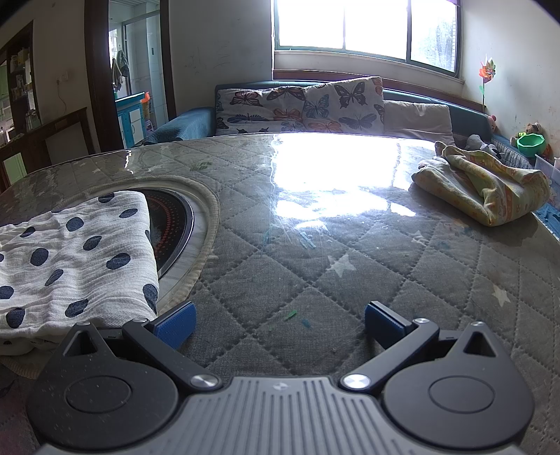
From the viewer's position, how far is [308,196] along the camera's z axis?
0.271 m

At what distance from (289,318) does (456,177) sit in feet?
1.021

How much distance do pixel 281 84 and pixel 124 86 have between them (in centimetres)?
270.7

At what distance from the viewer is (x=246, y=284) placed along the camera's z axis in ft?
0.571

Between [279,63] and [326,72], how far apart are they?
537mm

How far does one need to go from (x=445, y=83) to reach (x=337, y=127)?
5.442 feet

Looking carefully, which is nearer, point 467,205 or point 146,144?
point 467,205

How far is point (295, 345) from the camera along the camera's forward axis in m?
0.137

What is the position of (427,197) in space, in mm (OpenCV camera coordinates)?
(180, -56, 278)

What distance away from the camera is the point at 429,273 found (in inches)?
7.02

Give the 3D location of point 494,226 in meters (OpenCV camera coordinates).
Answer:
(0.252, -0.019, 0.229)

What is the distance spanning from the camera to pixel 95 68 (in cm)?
143.0

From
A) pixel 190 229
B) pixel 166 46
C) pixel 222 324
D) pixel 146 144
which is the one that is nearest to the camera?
pixel 222 324

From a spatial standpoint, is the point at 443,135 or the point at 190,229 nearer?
the point at 190,229

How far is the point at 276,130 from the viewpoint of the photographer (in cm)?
152.7

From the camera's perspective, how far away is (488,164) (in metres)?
0.296

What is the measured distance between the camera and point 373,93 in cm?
146.3

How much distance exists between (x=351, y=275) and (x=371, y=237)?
53 mm

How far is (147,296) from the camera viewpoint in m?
0.140

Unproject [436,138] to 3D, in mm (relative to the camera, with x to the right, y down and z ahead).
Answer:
(1064, -711, 1439)

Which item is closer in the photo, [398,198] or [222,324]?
[222,324]

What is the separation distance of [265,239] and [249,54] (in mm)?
1888

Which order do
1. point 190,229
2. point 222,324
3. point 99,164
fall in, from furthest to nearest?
point 99,164, point 190,229, point 222,324
